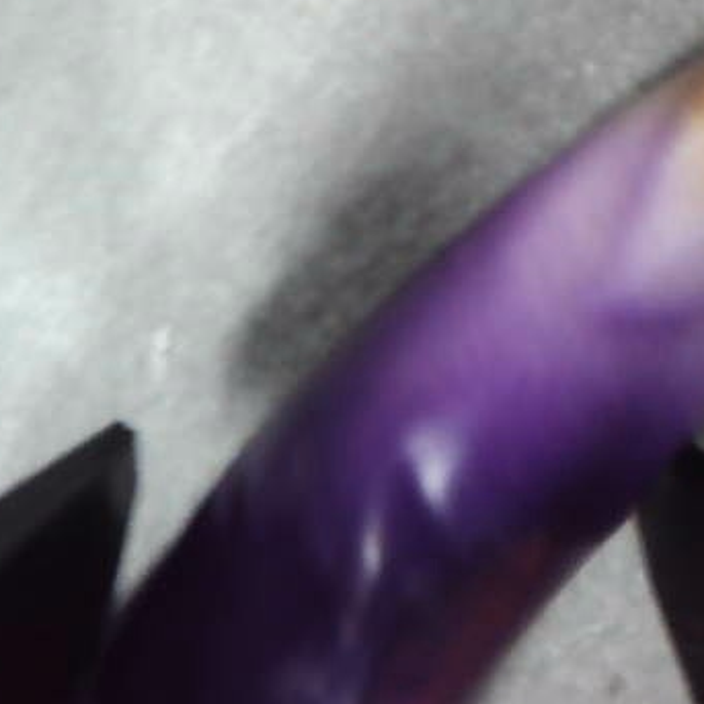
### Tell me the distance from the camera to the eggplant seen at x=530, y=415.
85 millimeters

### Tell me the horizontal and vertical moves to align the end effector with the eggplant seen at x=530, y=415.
right 13 millimeters, up 25 millimeters

